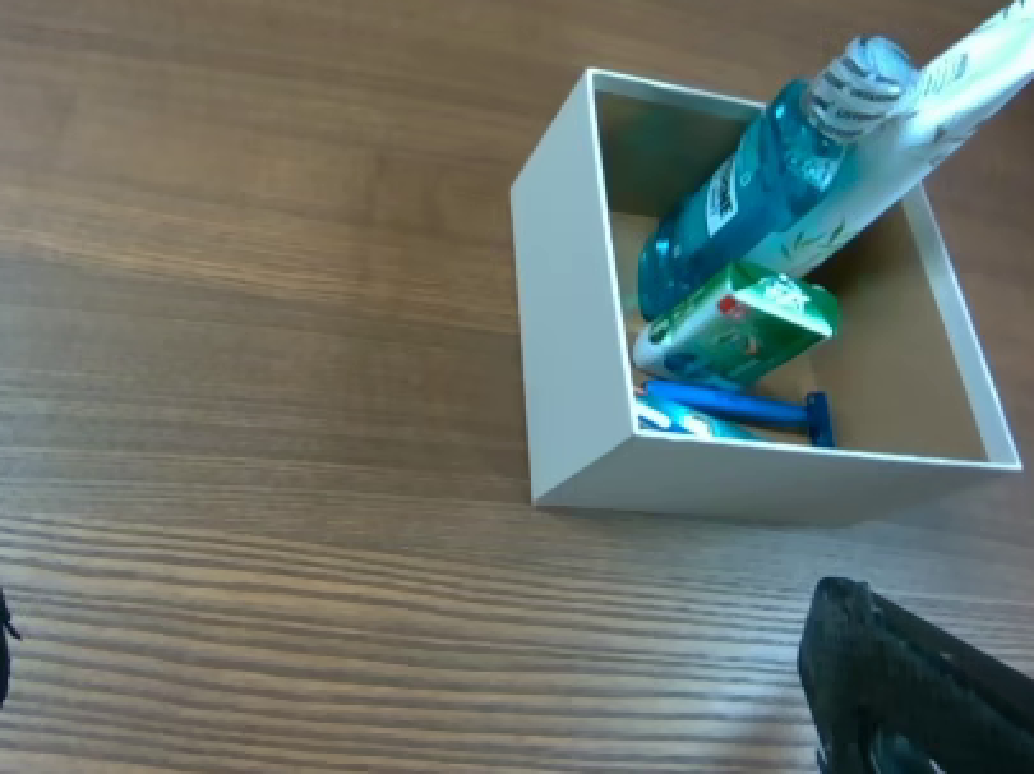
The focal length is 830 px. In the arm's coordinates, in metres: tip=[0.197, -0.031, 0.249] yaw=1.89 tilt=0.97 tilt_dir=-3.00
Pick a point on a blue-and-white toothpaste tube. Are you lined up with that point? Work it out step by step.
Blue-and-white toothpaste tube: pixel (989, 65)
Spot straight below the gripper: (233, 719)
Gap right in the image: about 0.260 m
Gap up in the image: about 0.232 m
Image right, in the arm's axes = (cos(yaw), sin(yaw)) = (cos(1.89), sin(1.89)) = (-0.314, 0.949)
Image up, in the arm's axes = (-sin(yaw), cos(yaw)) = (-0.949, -0.314)
Move = gap right * image right + gap up * image up = 0.260 * (-0.314, 0.949) + 0.232 * (-0.949, -0.314) = (-0.302, 0.174) m
Target = tip + move = (0.197, -0.031) + (-0.302, 0.174) = (-0.105, 0.143) m
Length of the move = sqrt((-0.302)^2 + 0.174^2) = 0.349 m
Lined up (within 0.02 m)? 0.349 >= 0.02, so no
